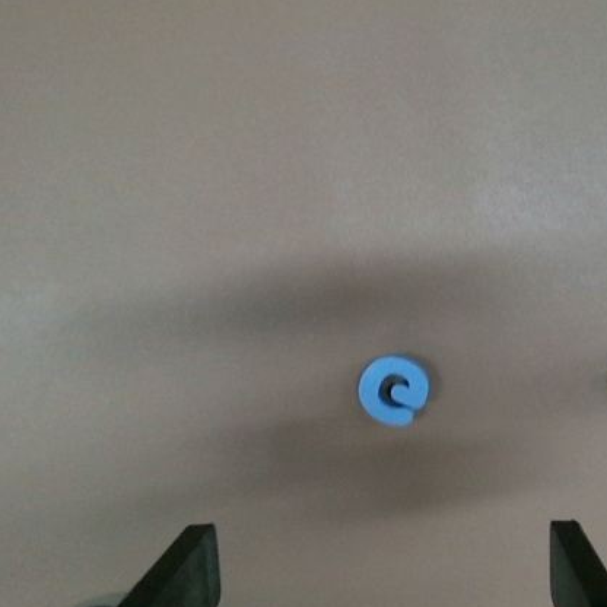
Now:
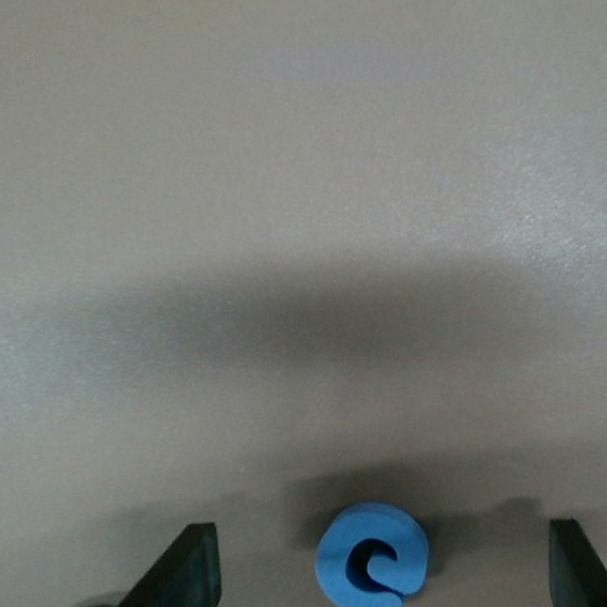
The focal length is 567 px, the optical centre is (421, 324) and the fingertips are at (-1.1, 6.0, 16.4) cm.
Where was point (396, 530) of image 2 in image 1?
[408, 369]
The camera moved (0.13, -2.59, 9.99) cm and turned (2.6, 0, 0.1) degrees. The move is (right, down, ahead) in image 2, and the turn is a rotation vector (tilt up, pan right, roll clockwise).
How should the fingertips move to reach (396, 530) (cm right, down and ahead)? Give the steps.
Match in image 1: (408, 369)
Lens distortion: small
With the camera's turn undone = (408, 369) rotated by (-2.6, 0, -0.1) degrees = (408, 395)
Disparity in y = 395 − 530 = -135 px
Pixels from centre = 395 − 324 = 71 px
Depth = (focal length × move down − pixels from centre × move ahead) ÷ disparity = (567 × (-2.59) − 71 × 9.99) ÷ (-135) = (-1468.53 − 709.29) ÷ (-135) = -2177.82 ÷ (-135) = 16.1 cm
Right of the camera = (x − centre x) × depth ÷ focal length = (396 − 421) × 16.1 ÷ 567 = -0.7 cm
Down from the camera = (y − centre y) × depth ÷ focal length = (530 − 324) × 16.1 ÷ 567 = 5.8 cm
Offset = (right, down, depth) − fingertips = (-0.7, 5.8, 16.1) − (-1.1, 6.0, 16.4) = (0.4, -0.2, -0.3) cm
If I closed now, would that point be between the fingertips? yes
